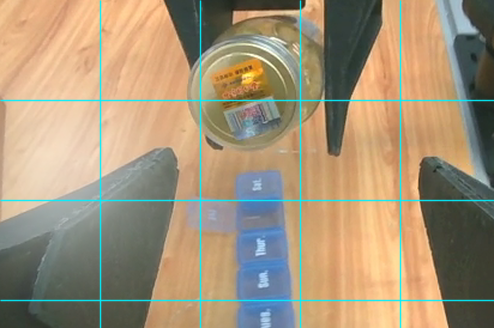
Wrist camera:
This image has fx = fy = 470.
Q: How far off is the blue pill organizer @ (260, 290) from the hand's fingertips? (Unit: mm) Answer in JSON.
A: {"result_mm": 221}
